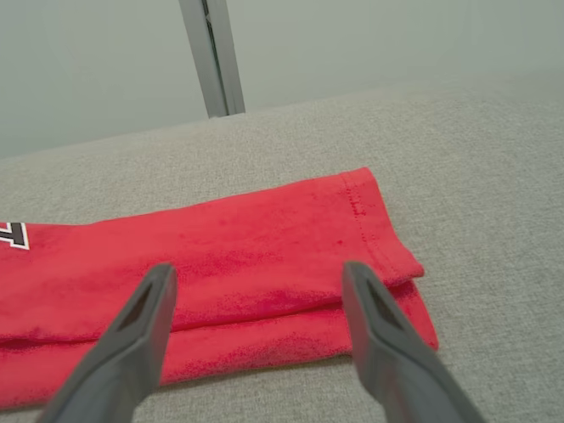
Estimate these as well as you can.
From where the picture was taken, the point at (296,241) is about 23.0 centimetres away.
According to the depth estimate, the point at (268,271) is 21.5 centimetres from the camera.
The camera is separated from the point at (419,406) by 7.0 centimetres.
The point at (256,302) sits 20.3 centimetres from the camera.
